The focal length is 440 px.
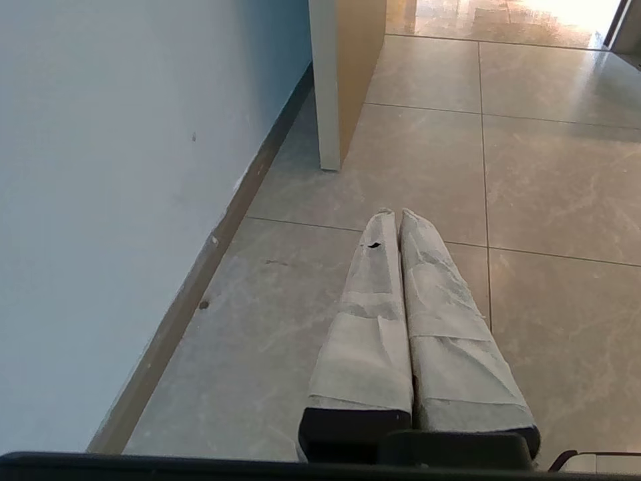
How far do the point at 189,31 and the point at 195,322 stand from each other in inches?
21.86

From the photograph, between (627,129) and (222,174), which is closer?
(222,174)

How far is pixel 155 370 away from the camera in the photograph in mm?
809

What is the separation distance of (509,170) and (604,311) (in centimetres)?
49.9

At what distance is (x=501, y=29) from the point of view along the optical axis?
1943 millimetres

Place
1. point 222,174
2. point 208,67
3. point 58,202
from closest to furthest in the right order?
point 58,202
point 208,67
point 222,174

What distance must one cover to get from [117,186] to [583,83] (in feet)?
5.419

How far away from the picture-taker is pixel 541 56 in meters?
1.739

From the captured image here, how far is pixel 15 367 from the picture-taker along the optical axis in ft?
1.752

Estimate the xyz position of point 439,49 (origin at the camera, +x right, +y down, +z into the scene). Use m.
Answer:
(0.499, -0.803, 1.800)

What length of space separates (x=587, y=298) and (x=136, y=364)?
0.906m

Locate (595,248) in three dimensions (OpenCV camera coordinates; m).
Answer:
(0.661, 0.020, 0.989)

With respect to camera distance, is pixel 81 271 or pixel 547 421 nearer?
pixel 81 271

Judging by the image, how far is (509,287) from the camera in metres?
0.923

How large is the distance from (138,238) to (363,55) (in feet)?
3.197

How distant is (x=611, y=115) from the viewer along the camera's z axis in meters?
1.398

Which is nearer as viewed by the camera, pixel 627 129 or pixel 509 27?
pixel 627 129

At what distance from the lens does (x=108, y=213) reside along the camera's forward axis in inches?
25.91

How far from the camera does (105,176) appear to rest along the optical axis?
0.642m

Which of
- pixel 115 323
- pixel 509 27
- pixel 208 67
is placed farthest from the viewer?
pixel 509 27

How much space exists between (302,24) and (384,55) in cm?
44.4

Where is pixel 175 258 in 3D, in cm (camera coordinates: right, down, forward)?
(-27.9, 3.6, 85.8)

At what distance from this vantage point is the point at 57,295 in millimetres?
582
